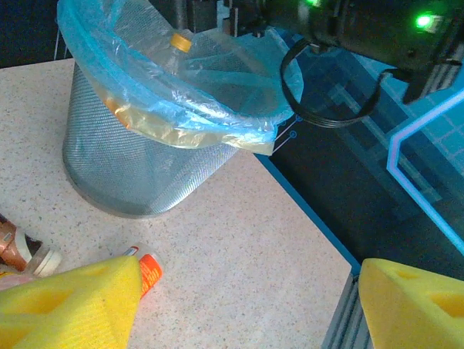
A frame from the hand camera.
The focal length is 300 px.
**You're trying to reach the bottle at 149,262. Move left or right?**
left

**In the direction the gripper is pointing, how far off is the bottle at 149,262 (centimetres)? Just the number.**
21.2

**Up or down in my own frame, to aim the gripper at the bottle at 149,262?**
down

